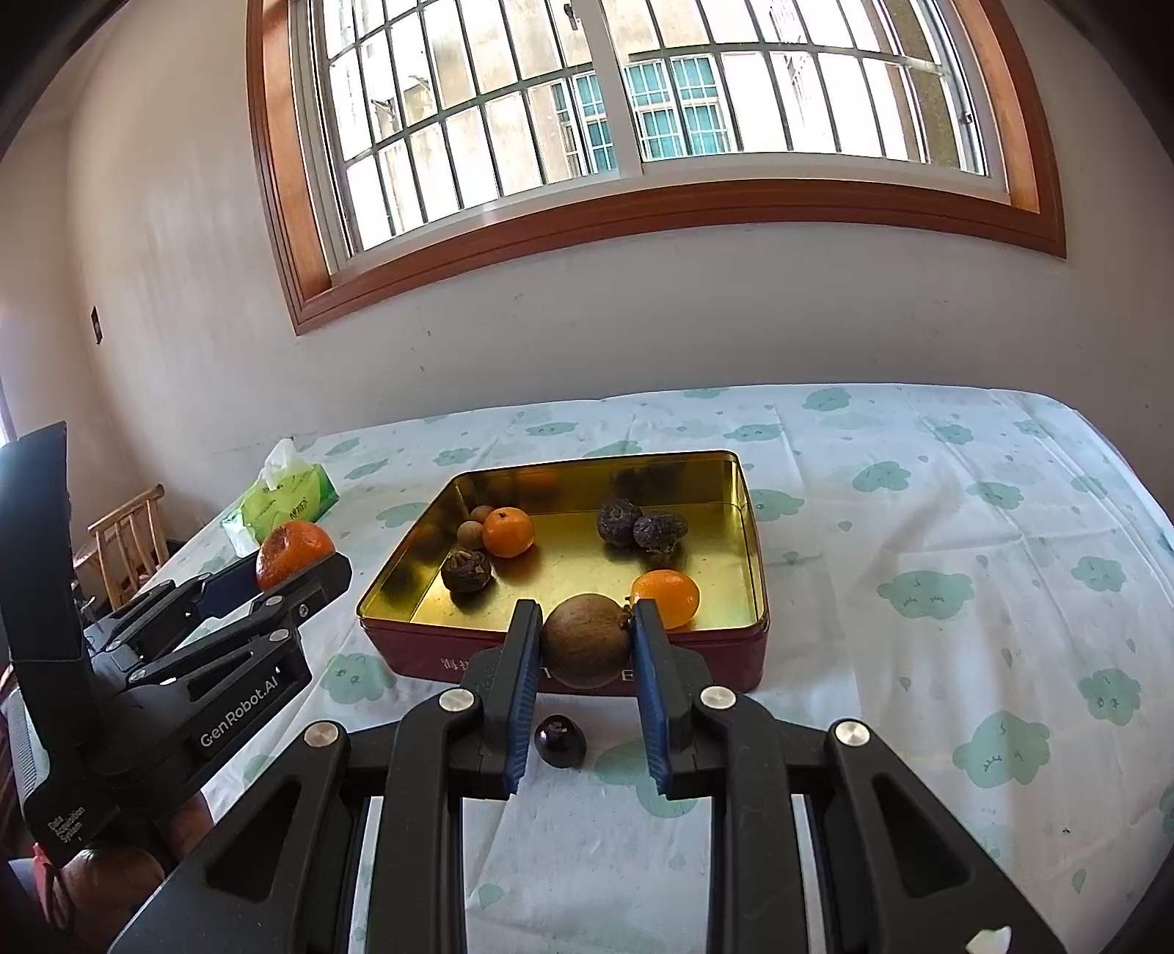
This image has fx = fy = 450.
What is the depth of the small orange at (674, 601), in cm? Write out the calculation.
Actual size ≈ 3.9 cm
Edge pixels: (639, 576), (694, 615)
Size in the image = sqrt((694 - 639)^2 + (615 - 576)^2) = 67 px
Distance from the camera = focal length * actual size / size in the image = 450 * 3.9 / 67 = 26.2 cm
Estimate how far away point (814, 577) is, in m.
0.27
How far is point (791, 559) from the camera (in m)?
0.29
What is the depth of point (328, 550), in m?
0.18
